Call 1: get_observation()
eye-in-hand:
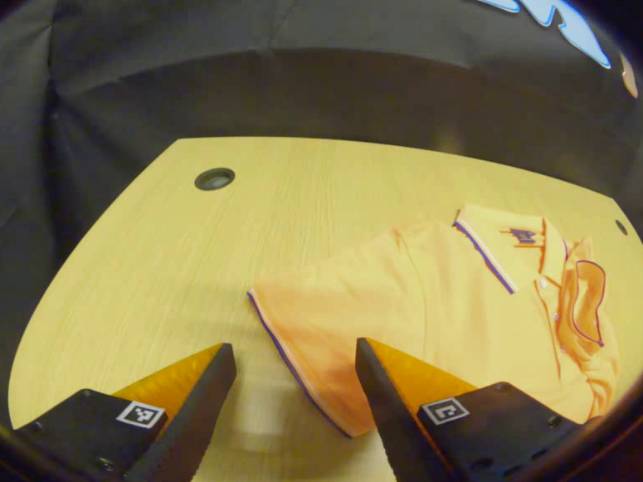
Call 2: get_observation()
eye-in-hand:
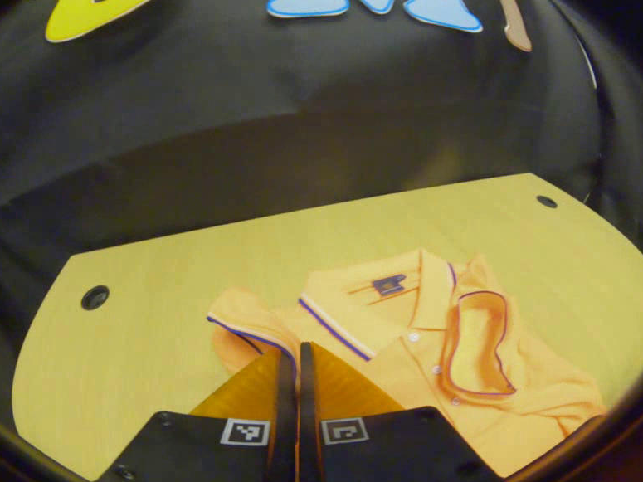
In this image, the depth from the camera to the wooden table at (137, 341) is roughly 22.6 cm.
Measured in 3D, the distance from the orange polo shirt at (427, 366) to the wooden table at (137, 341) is 30.0 cm.
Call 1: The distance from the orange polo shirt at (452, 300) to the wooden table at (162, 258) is 27.2 cm.
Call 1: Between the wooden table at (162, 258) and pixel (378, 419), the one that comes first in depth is pixel (378, 419).
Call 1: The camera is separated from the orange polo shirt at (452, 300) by 20.8 cm.
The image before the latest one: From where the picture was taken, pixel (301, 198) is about 29.9 cm away.
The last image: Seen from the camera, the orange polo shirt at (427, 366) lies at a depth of 19.6 cm.
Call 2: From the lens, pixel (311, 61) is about 31.5 cm away.
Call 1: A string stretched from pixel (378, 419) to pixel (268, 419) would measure 8.5 cm.
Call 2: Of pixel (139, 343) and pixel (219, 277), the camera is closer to pixel (139, 343).
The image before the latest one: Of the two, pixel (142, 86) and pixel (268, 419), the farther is pixel (142, 86).
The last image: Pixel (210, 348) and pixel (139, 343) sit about 9.2 cm from each other.
